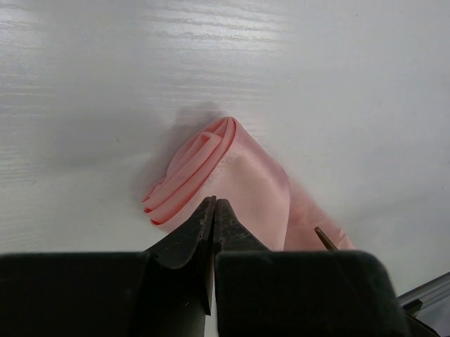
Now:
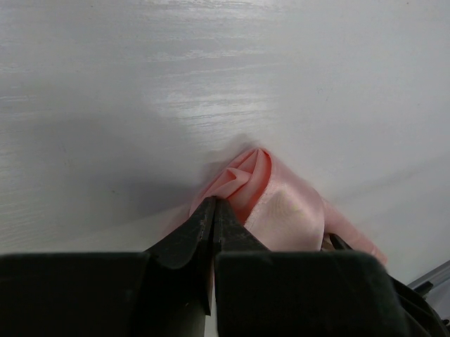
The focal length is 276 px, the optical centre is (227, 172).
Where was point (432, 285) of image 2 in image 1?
[422, 304]
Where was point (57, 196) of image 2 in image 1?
[72, 145]
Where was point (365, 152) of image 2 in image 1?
[329, 146]
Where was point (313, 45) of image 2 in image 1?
[275, 48]
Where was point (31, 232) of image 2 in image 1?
[48, 174]
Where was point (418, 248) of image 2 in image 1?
[397, 259]
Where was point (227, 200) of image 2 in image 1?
moved
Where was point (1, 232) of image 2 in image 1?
[26, 170]
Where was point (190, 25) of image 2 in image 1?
[180, 24]
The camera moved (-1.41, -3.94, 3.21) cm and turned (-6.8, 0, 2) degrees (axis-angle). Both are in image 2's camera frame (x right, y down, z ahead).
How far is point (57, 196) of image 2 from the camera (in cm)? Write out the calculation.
Match in image 1: (72, 145)
Lens distortion: small
With the camera's turn undone = (72, 145) rotated by (6.8, 0, -2) degrees = (68, 117)
Parallax in y = 117 - 196 = -79 px
Pixels from centre = 117 - 172 = -55 px
Depth = (focal length * move down - pixels from centre * move ahead) / parallax = (276 * (-3.94) - (-55) * 3.21) / (-79) = (-1087.44 - (-176.55)) / (-79) = -910.89 / (-79) = 11.5 cm
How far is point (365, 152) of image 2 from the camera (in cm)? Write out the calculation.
Match in image 1: (329, 146)
Lens distortion: small
With the camera's turn undone = (329, 146) rotated by (6.8, 0, -2) degrees = (329, 109)
Parallax in y = 109 - 152 = -43 px
Pixels from centre = 109 - 172 = -63 px
Depth = (focal length * move down - pixels from centre * move ahead) / parallax = (276 * (-3.94) - (-63) * 3.21) / (-43) = (-1087.44 - (-202.23)) / (-43) = -885.21 / (-43) = 20.6 cm
